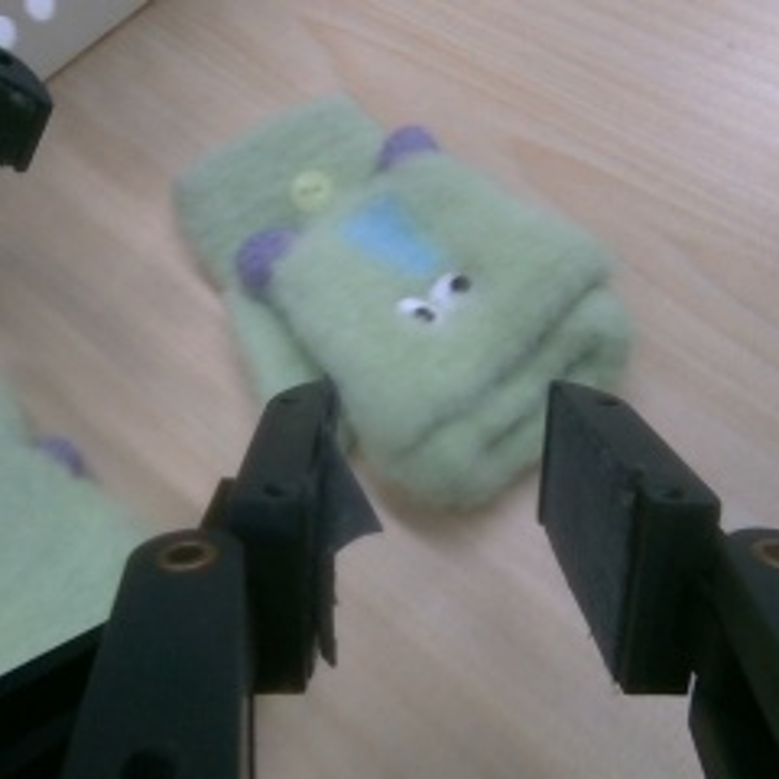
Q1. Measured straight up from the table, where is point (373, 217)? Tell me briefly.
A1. Its height is 1.9 cm.

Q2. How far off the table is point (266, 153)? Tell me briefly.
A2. It's 1.9 cm up.

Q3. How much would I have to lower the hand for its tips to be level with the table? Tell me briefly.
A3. The tips are 4.8 cm up.

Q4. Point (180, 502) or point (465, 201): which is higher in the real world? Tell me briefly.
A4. It's point (465, 201).

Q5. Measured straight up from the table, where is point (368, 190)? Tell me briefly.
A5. Its height is 1.7 cm.

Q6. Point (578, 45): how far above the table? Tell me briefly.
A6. It's 0.0 cm up.

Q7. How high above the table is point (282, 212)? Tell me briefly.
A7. It's 1.5 cm up.

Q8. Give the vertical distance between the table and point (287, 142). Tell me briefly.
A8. Its height is 1.9 cm.

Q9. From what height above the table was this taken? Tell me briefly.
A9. It's 15.4 cm up.

